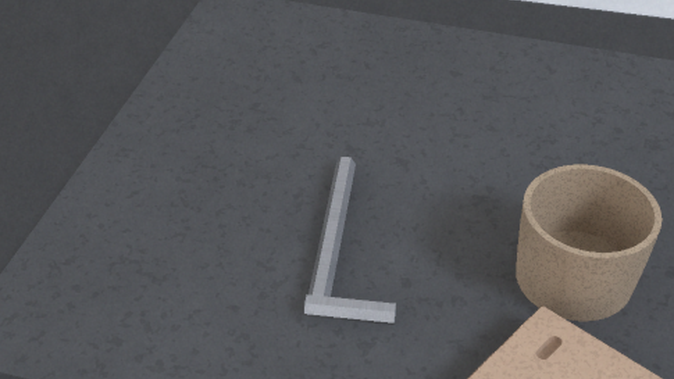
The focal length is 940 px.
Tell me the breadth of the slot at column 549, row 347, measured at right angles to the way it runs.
Approx. 5 mm
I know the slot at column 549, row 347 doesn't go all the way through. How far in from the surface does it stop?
Approx. 3 mm
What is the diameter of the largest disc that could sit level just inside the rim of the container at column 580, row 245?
Approx. 43 mm
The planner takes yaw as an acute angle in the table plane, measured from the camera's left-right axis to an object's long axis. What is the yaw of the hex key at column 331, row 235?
Approx. 82 deg
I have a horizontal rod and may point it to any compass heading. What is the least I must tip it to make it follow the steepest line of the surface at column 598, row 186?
Approx. 88 deg
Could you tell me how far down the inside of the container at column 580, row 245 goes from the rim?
Approx. 30 mm
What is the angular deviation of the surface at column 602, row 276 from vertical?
Approx. 3 deg
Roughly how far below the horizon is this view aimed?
Approx. 42 deg
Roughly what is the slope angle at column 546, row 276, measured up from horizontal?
Approx. 86 deg
